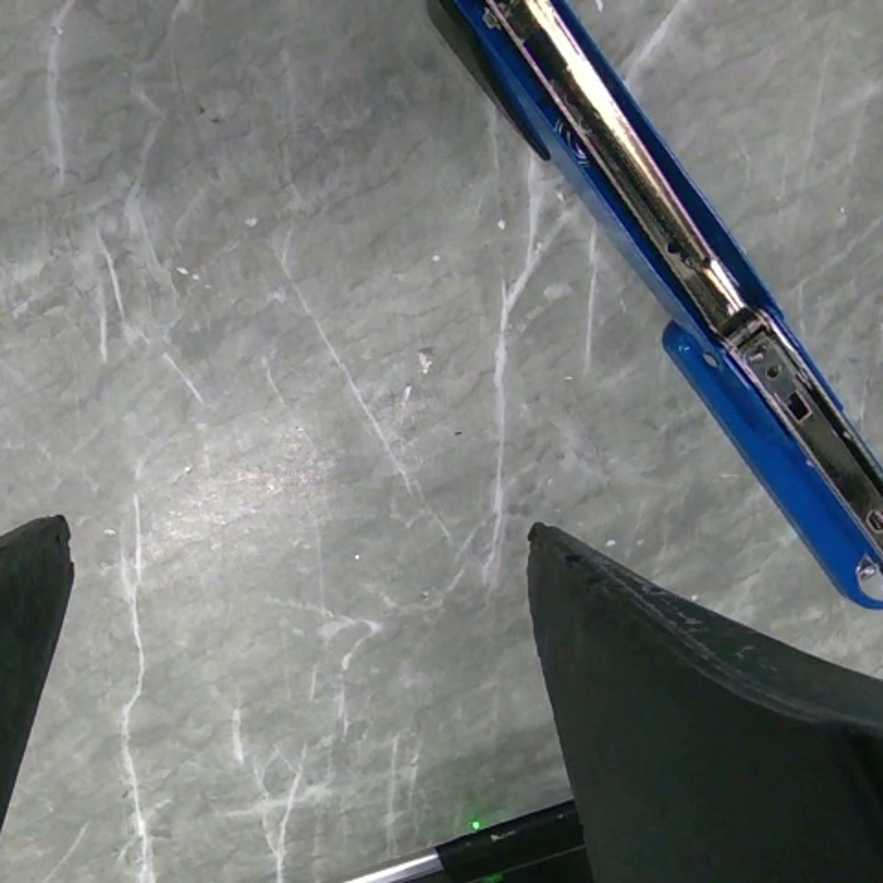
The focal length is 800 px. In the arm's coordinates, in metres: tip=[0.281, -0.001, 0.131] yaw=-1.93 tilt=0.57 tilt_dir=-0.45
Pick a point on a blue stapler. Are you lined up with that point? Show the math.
Blue stapler: at (521, 41)
Spot straight below the gripper: (289, 381)
Error right in the image ~ 0.061 m
Error up in the image ~ 0.100 m
Image right, in the arm's axes = (cos(yaw), sin(yaw)) = (cos(-1.93), sin(-1.93)) = (-0.352, -0.936)
Image up, in the arm's axes = (-sin(yaw), cos(yaw)) = (0.936, -0.352)
Move = error right * image right + error up * image up = 0.061 * (-0.352, -0.936) + 0.100 * (0.936, -0.352) = (0.072, -0.092) m
Target = tip + move = (0.281, -0.001) + (0.072, -0.092) = (0.353, -0.093) m
Distance to move = sqrt(0.072**2 + (-0.092)**2) = 0.117 m
Lined up (within 0.02 m)? 0.117 >= 0.02, so no
